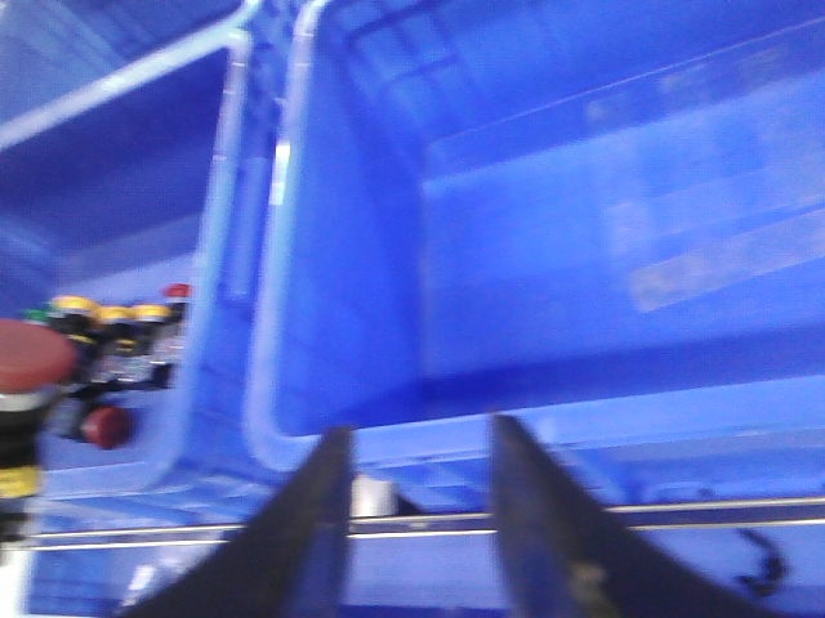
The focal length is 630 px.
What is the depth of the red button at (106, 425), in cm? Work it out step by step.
Physical size: about 3.5 cm
Endpoints: (106, 406), (106, 448)
Apparent size = 448 - 406 = 42 px
Distance = focal length * physical size / apparent size = 630 * 3.5 / 42 = 52.5 cm
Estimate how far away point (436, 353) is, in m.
0.448
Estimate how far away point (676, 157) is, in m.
0.427
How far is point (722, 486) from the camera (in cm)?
30.5
